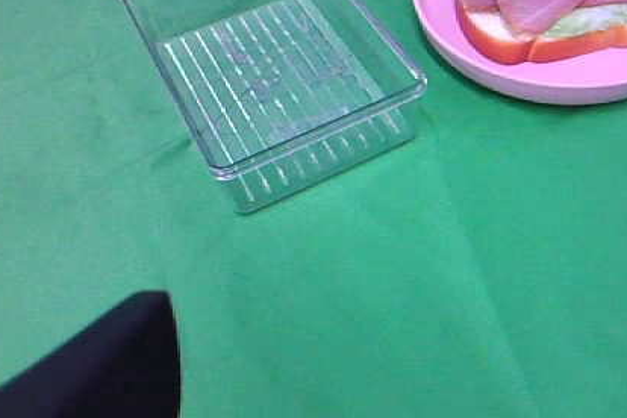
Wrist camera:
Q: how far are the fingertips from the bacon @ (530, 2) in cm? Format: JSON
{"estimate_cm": 41.1}
